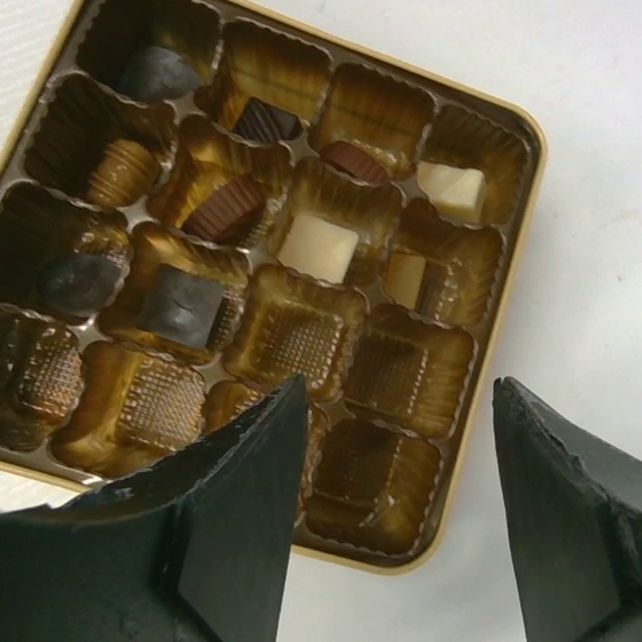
[INFO] forward reach from the gripper tips to the small shiny dimpled tray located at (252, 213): 3.8 in
[INFO] the small shiny dimpled tray left or right of hand: left
